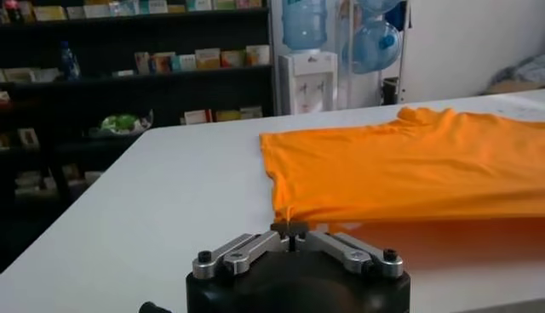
(1) Tell me the distance between the camera and point (x=82, y=184). No need to be exact.
Solution: 1.9 meters
(2) Estimate the distance between the camera and point (x=21, y=20). No need to be exact.
Solution: 1.5 meters
(3) Distance of point (x=192, y=161) from camera < 1 meter?
Solution: yes
(4) From this vantage point, how far off is point (x=74, y=61)? No need to be exact.
Solution: 1.6 meters
(5) Measure the straight-line distance from point (x=248, y=55) to point (x=192, y=161). No need to be exact.
Solution: 1.4 meters
